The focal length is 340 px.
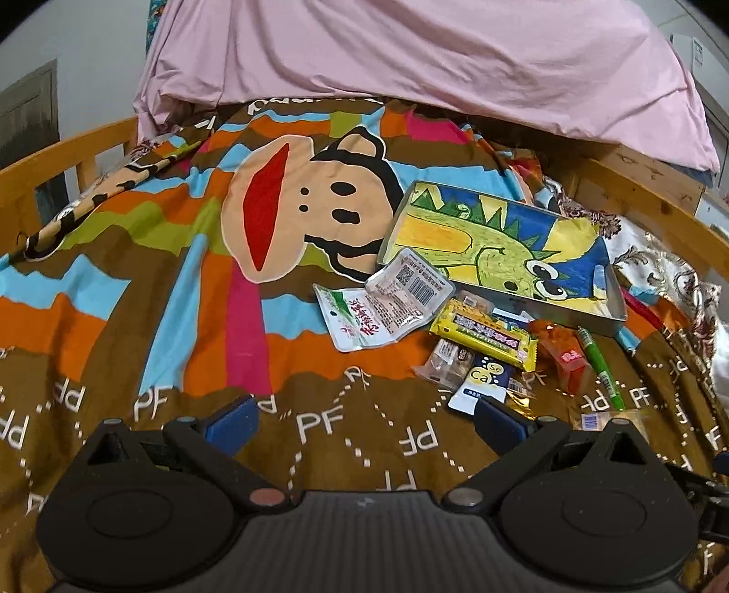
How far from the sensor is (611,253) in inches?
19.02

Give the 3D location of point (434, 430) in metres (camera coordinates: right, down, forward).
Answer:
(0.054, 0.091, 0.258)

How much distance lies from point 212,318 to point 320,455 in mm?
189

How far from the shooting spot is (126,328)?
0.25 metres

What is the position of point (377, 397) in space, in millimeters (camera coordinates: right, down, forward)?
(8, 68, 279)

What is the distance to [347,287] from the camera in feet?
1.37

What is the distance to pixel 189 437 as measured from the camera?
80mm

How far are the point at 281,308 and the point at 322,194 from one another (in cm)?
24.8

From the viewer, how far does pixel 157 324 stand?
26.1 cm

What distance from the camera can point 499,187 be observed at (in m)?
0.59

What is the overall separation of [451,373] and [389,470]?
4.94 inches

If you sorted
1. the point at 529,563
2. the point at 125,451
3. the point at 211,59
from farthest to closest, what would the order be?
the point at 211,59 > the point at 125,451 > the point at 529,563

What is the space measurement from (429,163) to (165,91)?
2.053 ft

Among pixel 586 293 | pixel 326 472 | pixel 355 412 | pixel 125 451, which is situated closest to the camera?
pixel 125 451

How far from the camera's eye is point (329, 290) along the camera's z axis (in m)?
0.40

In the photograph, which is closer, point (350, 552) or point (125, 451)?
point (350, 552)

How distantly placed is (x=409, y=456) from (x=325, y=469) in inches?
3.38

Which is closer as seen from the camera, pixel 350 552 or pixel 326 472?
pixel 350 552

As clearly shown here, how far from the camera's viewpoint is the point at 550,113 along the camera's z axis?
58.9cm

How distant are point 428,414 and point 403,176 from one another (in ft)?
1.50

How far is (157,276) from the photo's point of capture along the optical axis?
0.31 metres

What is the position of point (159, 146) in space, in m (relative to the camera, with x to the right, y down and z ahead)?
(-0.441, -0.363, 0.550)

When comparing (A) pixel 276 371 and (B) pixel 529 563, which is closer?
(B) pixel 529 563
